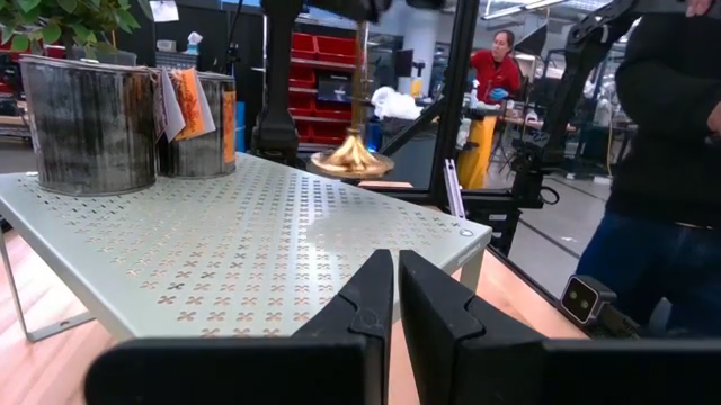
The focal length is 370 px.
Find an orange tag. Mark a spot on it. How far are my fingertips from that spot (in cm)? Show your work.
Where the fingertips would meet: at (397, 269), depth: about 11.0 cm
Orange tag: at (188, 97), depth: about 29.2 cm
Forward = object depth - fingertip depth = 29.2 - 11.0 = 18.2 cm
Right of the fingertips: about -15.1 cm
Down from the fingertips: about -10.7 cm
Straight-line distance = sqrt(forward^2 + right^2 + down^2) = sqrt(18.2^2 + (-15.1)^2 + (-10.7)^2) = 26.0 cm
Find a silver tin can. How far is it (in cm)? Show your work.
Position in the image: (88, 97)
Opposite edges: (86, 63), (90, 195)
Size in pixels = sqrt((90 - 86)^2 + (195 - 63)^2) = 132 px
Physical size: about 9.1 cm
Distance from the camera = focal length * physical size / size in pixels = 370 * 9.1 / 132 = 25.5 cm
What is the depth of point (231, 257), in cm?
19.8
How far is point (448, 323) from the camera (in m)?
0.063
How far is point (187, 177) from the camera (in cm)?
33.1
